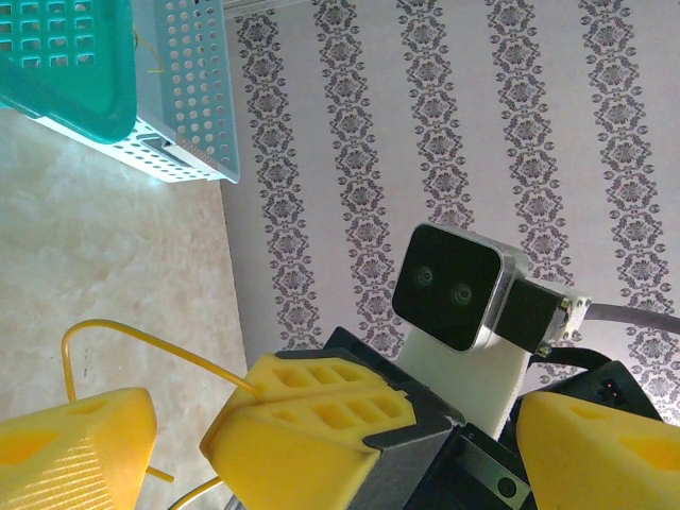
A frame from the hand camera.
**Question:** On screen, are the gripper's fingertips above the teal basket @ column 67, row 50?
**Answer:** no

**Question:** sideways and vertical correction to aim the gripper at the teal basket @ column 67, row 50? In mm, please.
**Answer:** 142mm to the left, then 75mm up

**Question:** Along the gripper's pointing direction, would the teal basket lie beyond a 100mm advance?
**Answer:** yes

